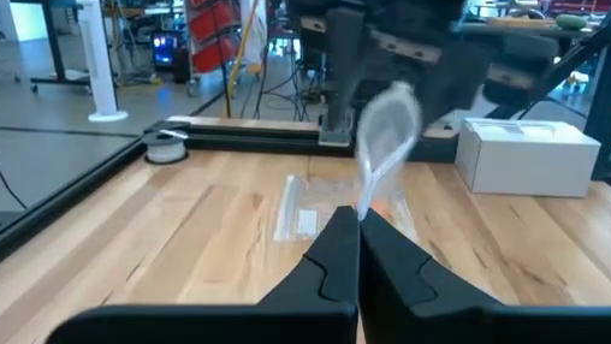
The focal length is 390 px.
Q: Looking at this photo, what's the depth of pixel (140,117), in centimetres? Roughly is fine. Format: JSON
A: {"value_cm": 328}
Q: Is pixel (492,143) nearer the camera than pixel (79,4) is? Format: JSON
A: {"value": true}
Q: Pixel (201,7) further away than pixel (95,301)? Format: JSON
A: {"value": true}
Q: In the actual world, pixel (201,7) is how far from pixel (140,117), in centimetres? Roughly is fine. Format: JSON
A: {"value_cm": 121}
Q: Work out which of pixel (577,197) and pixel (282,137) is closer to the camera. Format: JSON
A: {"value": "pixel (577,197)"}
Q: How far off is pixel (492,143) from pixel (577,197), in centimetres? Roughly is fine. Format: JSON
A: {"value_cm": 15}
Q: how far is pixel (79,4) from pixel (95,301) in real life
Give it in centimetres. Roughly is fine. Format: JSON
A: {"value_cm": 330}
